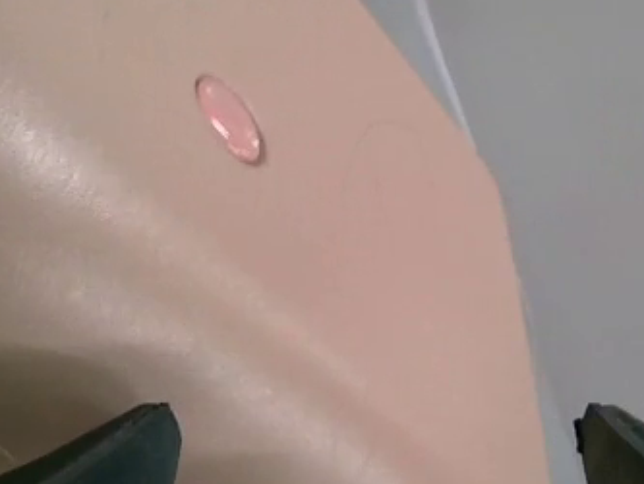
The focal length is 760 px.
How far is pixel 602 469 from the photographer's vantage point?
12.1 cm

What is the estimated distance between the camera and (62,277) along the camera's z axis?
0.516 ft

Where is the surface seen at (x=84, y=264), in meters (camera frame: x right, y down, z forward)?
(-0.048, 0.005, 0.161)

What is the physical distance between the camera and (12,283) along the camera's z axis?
0.151m

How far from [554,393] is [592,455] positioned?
0.743 meters

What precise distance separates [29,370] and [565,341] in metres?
0.755

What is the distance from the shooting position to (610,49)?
0.826m

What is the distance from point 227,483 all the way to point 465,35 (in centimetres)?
80.7

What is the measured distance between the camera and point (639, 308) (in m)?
0.789

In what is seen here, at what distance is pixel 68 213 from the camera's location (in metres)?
0.161

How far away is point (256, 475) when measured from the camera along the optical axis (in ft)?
0.605

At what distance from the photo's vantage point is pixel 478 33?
89.9 cm

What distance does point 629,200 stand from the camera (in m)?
0.805

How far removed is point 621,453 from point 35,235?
0.116 m

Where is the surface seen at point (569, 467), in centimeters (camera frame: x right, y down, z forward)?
(28.0, 25.4, 81.1)

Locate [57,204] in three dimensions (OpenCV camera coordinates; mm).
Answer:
(-52, -7, 160)
